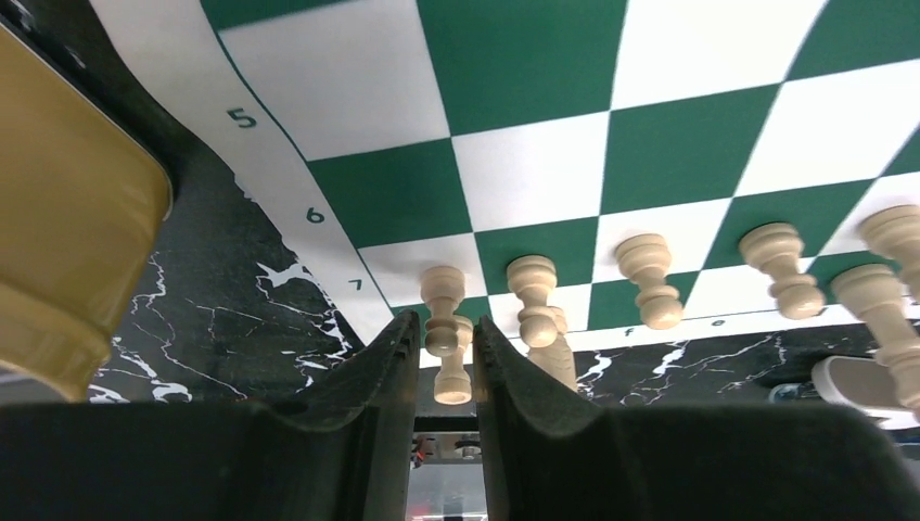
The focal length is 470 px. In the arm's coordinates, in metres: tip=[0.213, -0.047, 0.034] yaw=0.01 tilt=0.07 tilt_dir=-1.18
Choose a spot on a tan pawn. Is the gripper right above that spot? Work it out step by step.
Tan pawn: pixel (771, 244)
Where the gripper would land: (444, 320)
Gap right in the picture ≈ 0.097 m
Gap up in the picture ≈ 0.024 m
Picture right, in the arm's axes = (cos(yaw), sin(yaw)) = (cos(0.01), sin(0.01)) = (1.000, 0.010)
Picture up, in the arm's axes = (-sin(yaw), cos(yaw)) = (-0.010, 1.000)
Move = gap right × picture right + gap up × picture up = 0.097 × (1.000, 0.010) + 0.024 × (-0.010, 1.000) = (0.097, 0.025) m
New position = tip + move = (0.213, -0.047) + (0.097, 0.025) = (0.310, -0.022) m
Distance to move = √(0.097² + 0.025²) = 0.100 m
Lined up (within 0.02 m)? 0.100 ≥ 0.02, so no
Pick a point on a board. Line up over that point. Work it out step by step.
Board: pixel (464, 135)
Where the gripper would land: (444, 320)
Gap right in the picture ≈ 0.006 m
Gap up in the picture ≈ 0.060 m
Picture right, in the arm's axes = (cos(yaw), sin(yaw)) = (cos(0.01), sin(0.01)) = (1.000, 0.010)
Picture up, in the arm's axes = (-sin(yaw), cos(yaw)) = (-0.010, 1.000)
Move = gap right × picture right + gap up × picture up = 0.006 × (1.000, 0.010) + 0.060 × (-0.010, 1.000) = (0.005, 0.060) m
New position = tip + move = (0.213, -0.047) + (0.005, 0.060) = (0.218, 0.013) m
Distance to move = √(0.005² + 0.060²) = 0.060 m
Already lined up (within 0.02 m)? 0.060 ≥ 0.02, so no
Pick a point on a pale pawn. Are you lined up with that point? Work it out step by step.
Pale pawn: pixel (890, 230)
Where the gripper would land: (444, 320)
Gap right in the picture ≈ 0.131 m
Gap up in the picture ≈ 0.028 m
Picture right, in the arm's axes = (cos(yaw), sin(yaw)) = (cos(0.01), sin(0.01)) = (1.000, 0.010)
Picture up, in the arm's axes = (-sin(yaw), cos(yaw)) = (-0.010, 1.000)
Move = gap right × picture right + gap up × picture up = 0.131 × (1.000, 0.010) + 0.028 × (-0.010, 1.000) = (0.131, 0.029) m
New position = tip + move = (0.213, -0.047) + (0.131, 0.029) = (0.344, -0.018) m
Distance to move = √(0.131² + 0.029²) = 0.134 m
Lined up (within 0.02 m)? 0.134 ≥ 0.02, so no
